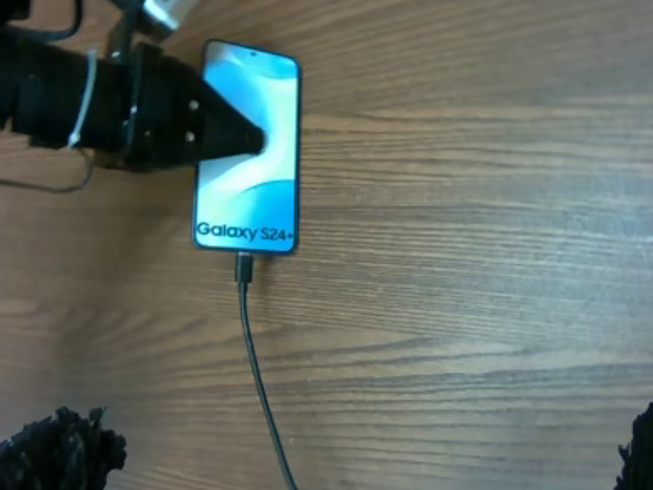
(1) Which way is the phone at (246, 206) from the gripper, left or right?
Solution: Compared with the jaws, the phone at (246, 206) is off to the left.
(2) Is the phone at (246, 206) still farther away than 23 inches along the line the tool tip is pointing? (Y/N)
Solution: N.
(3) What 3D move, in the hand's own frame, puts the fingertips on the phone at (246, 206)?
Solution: Using the gripper's own axes, the move from the fingertips to the phone at (246, 206) is 3.6 inches to the left, 2.7 inches down and 11.8 inches forward.
